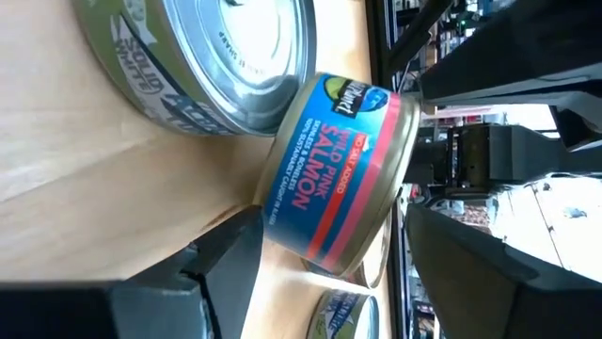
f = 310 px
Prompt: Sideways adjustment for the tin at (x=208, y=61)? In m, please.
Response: 0.036 m to the left.

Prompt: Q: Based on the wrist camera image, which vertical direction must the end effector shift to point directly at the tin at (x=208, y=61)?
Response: Up.

